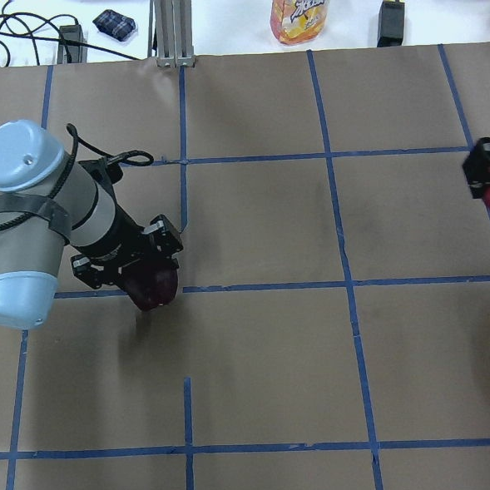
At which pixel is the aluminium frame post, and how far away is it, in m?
(175, 46), 1.026 m
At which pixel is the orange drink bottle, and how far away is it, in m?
(291, 22), 1.146 m
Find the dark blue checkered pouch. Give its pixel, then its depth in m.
(112, 23), 1.211 m
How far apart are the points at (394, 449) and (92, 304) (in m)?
0.471
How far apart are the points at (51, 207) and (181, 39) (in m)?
0.593
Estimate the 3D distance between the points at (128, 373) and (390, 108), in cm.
63.9
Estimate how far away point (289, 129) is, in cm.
99.5
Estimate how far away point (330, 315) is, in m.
0.856
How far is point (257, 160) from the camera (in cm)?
98.0
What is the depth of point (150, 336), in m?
0.856
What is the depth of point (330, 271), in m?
0.883
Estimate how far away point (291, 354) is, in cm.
83.3
